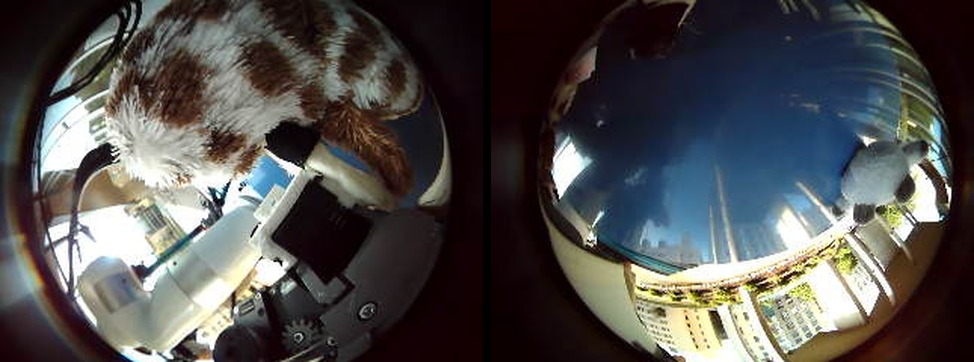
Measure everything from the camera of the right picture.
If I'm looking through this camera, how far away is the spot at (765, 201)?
3.2 in
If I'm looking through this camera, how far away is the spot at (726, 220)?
3.1 in
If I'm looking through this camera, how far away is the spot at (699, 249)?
3.7 in
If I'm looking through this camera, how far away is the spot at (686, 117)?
1.7 in
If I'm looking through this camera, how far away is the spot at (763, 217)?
3.5 in
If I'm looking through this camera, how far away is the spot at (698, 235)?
3.2 in
